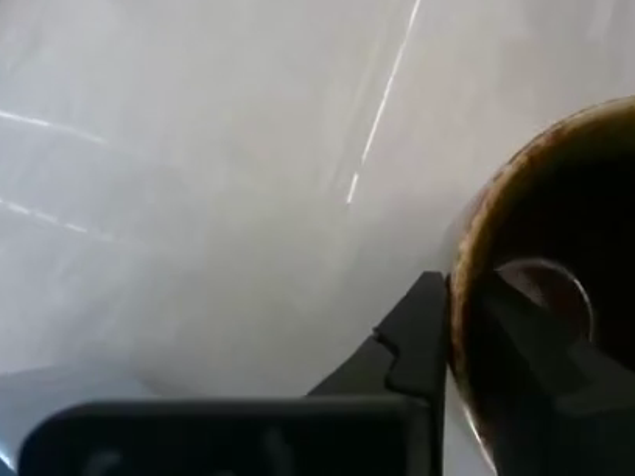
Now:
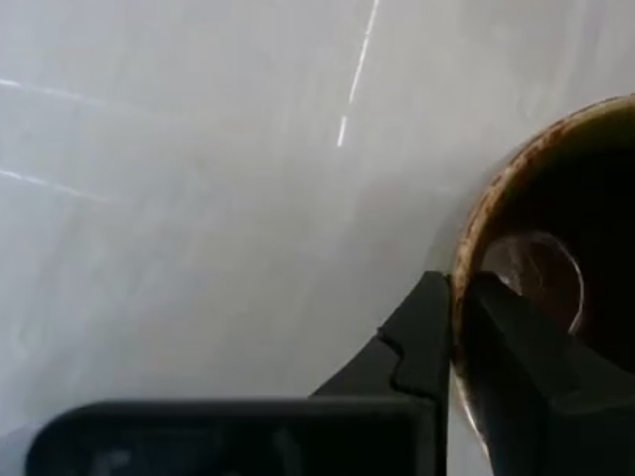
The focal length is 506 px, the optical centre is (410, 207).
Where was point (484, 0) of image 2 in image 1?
[529, 12]
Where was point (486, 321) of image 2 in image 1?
on the gripper
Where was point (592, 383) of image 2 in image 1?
on the gripper
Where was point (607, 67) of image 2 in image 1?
out of view
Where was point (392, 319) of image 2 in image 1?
on the gripper
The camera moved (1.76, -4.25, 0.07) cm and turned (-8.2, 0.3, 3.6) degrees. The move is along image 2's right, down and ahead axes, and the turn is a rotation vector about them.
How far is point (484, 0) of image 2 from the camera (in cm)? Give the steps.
Match in image 1: (529, 12)
Lens distortion: small
Corrected for the turn = (529, 12) rotated by (8.2, -0.3, -3.6) degrees = (519, -84)
Disparity in y = -84 - 0 = -84 px
Pixels from centre = -84 - 207 = -291 px
Depth = (focal length * move down - pixels from centre * move ahead) / disparity = (506 * (-4.25) - (-291) * 0.07) / (-84) = (-2150.5 - (-20.37)) / (-84) = -2130.13 / (-84) = 25.4 cm
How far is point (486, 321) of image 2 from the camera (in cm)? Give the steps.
Match in image 1: it moves with the camera, so can't triangulate
Depth ≈ 8.2 cm
